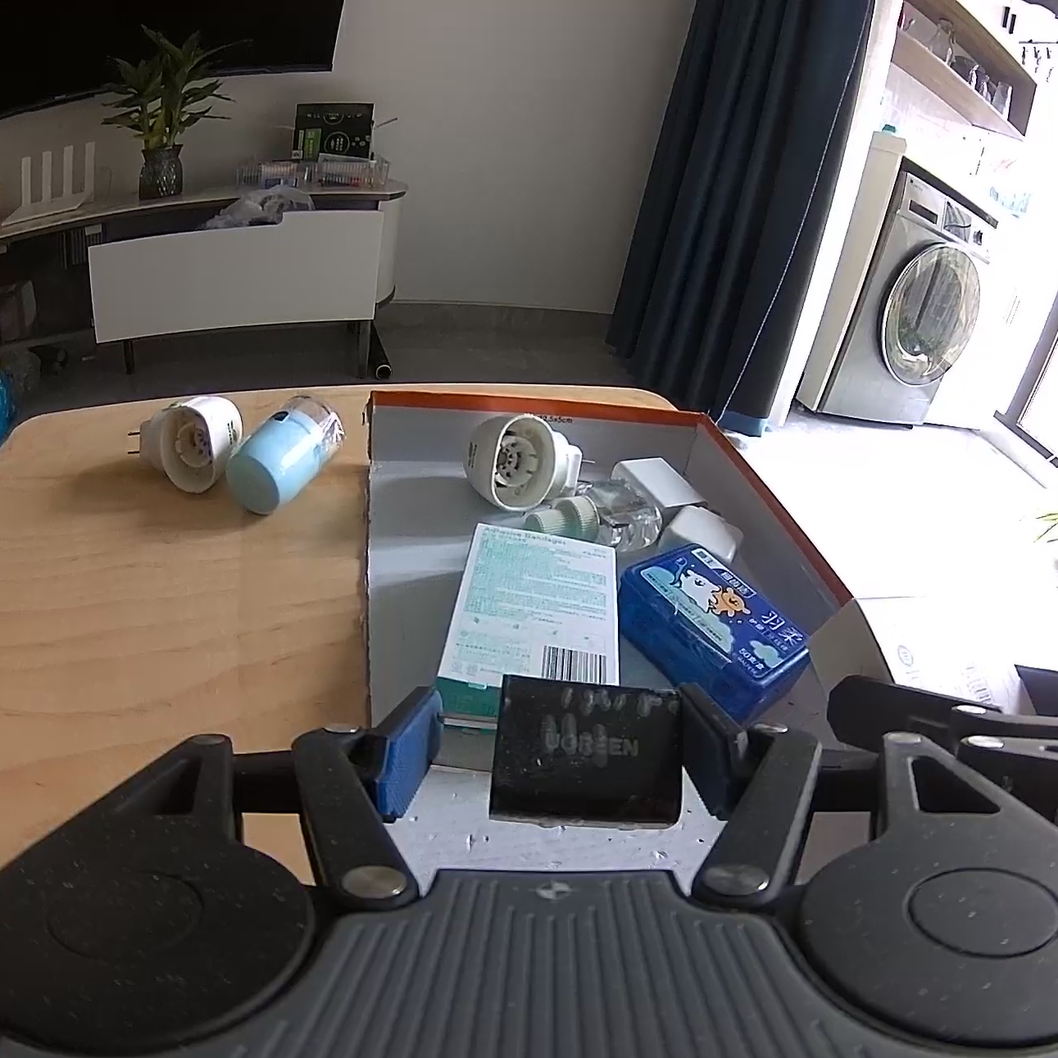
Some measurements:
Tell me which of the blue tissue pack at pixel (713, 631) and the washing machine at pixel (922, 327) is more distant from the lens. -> washing machine
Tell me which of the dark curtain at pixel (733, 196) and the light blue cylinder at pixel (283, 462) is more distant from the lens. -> dark curtain
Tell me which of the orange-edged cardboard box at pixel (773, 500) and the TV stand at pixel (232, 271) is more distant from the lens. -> TV stand
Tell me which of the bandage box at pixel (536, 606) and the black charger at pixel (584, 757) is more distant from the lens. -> bandage box
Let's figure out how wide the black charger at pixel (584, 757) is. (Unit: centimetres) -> 4.1
